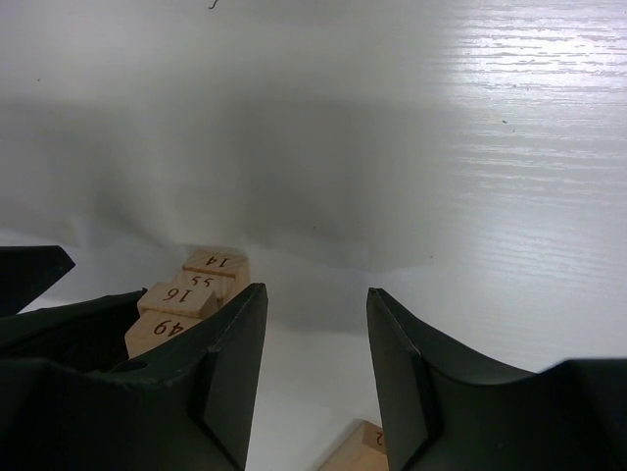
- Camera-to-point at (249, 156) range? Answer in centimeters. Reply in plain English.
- The range from the camera to the point at (249, 156) is 14.7 cm.
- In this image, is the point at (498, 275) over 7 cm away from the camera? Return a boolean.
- True
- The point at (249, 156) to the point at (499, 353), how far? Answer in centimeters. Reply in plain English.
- Measured point to point, the point at (249, 156) and the point at (499, 353) are 13.5 cm apart.
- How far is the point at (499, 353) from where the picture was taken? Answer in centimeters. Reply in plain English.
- The camera sees the point at (499, 353) at a depth of 16.8 cm.
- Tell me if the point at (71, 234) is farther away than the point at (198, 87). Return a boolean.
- True
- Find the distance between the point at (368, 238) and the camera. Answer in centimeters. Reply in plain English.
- The range from the camera to the point at (368, 238) is 15.4 cm.
